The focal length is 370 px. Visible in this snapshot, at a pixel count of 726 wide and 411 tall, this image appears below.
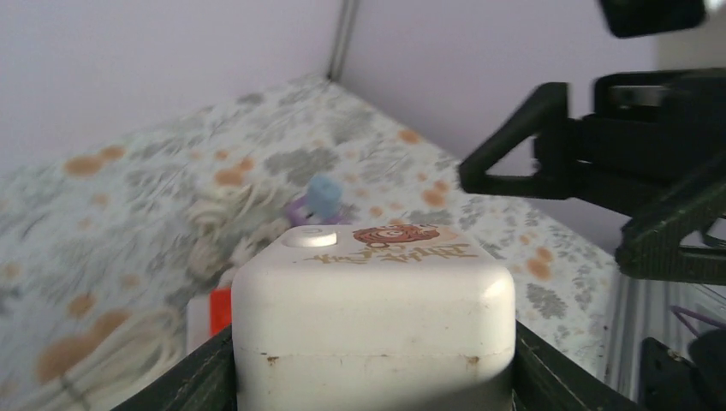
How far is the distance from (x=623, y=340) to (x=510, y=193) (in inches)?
18.42

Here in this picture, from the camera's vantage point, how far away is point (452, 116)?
0.754 meters

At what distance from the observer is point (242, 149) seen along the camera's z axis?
585 millimetres

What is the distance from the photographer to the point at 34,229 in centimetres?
40.3

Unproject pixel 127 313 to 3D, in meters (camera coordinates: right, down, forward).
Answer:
(-0.236, 0.109, 0.366)

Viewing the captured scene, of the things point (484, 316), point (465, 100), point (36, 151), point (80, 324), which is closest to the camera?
point (484, 316)

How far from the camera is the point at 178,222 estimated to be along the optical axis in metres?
0.458

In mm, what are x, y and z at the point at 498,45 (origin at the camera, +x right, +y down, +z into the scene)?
(236, -279, 649)

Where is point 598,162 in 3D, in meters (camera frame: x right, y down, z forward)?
(0.127, -0.023, 0.199)

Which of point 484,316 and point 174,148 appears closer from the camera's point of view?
point 484,316

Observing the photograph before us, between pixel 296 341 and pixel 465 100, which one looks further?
pixel 465 100

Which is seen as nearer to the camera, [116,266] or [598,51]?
[116,266]

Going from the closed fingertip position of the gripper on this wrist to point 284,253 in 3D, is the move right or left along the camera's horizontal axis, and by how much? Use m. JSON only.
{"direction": "left", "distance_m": 0.018}

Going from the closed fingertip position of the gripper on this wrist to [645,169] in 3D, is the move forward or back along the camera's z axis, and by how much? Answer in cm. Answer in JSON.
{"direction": "forward", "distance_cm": 8.0}

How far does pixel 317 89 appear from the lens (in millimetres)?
780

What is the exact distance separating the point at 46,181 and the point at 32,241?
95 mm

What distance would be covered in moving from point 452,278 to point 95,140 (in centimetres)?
59.7

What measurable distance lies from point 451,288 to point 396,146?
65.5cm

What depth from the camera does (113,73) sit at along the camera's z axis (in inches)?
18.73

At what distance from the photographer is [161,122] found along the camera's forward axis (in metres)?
0.578

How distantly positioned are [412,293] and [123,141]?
595 mm

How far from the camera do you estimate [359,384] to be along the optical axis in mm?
66

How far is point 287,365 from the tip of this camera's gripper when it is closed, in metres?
0.034

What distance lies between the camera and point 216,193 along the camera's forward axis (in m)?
0.453

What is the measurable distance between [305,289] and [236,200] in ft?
1.396

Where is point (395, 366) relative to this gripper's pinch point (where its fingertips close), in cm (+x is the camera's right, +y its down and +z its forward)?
(0.4, -0.6, -3.0)

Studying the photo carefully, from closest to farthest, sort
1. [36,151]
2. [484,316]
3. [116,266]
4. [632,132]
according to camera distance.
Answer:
[484,316], [632,132], [116,266], [36,151]
